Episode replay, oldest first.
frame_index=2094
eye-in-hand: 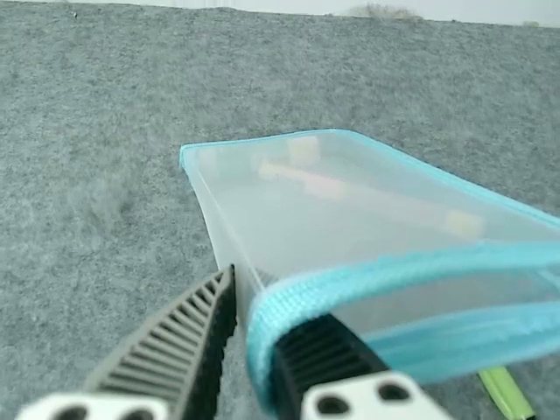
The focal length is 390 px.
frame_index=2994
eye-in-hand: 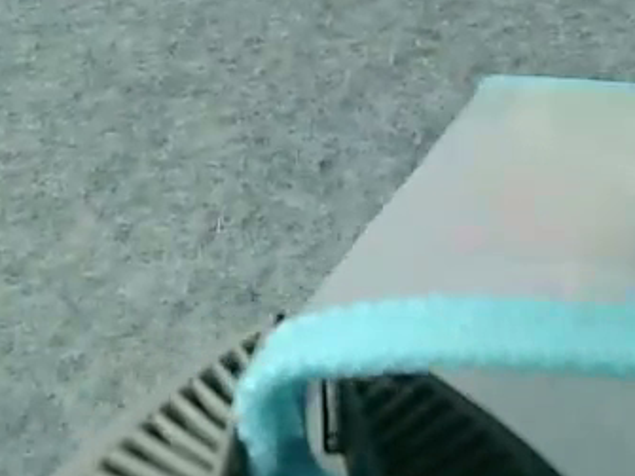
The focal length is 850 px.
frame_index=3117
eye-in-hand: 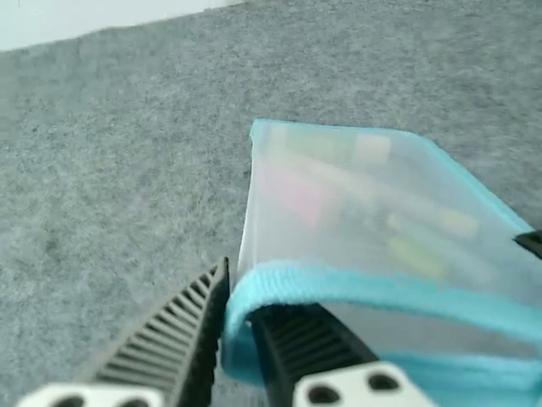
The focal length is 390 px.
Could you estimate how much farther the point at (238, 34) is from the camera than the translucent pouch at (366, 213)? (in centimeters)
14.3 cm.

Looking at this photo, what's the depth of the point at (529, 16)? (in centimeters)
35.3 cm.

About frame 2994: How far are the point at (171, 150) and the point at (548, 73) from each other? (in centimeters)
13.6 cm.

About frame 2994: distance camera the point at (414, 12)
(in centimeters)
32.2 cm.

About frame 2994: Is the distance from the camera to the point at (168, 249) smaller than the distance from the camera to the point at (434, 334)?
No.

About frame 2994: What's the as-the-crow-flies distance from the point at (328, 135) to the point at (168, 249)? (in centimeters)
6.7 cm.

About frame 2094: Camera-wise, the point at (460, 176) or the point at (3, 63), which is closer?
The point at (460, 176).

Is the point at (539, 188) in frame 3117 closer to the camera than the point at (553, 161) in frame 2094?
Yes.

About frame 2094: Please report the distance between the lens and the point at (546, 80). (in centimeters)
34.9 cm.

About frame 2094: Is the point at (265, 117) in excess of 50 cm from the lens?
No.

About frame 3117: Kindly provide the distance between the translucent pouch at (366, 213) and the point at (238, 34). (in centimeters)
24.0 cm.

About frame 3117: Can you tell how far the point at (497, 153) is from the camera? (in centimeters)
27.6 cm.

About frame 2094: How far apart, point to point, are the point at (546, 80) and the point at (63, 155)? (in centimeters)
40.5 cm.

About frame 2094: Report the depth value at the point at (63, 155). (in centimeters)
29.0 cm.

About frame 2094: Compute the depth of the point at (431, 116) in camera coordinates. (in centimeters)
32.2 cm.

